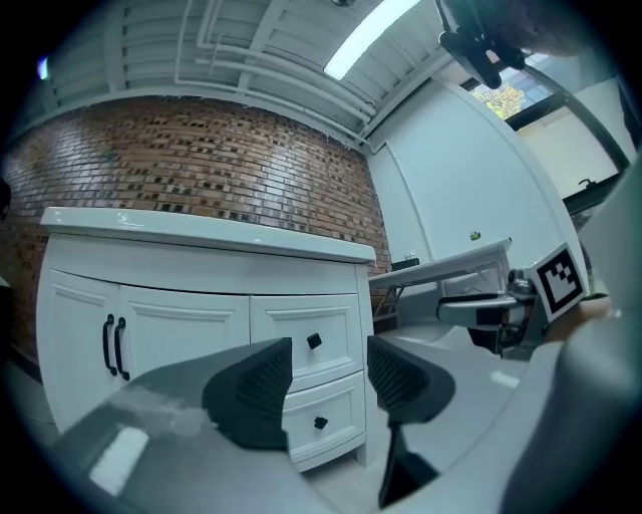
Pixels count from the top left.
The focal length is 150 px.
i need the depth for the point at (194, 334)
The camera is 8.7 inches from the point at (194, 334).

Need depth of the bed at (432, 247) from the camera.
No bed in view, so I can't say.

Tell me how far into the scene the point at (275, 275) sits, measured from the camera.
The point at (275, 275) sits about 13.2 inches away.

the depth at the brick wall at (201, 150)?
30.6 inches or so.

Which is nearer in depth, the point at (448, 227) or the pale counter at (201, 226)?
The pale counter at (201, 226) is nearer the lens.

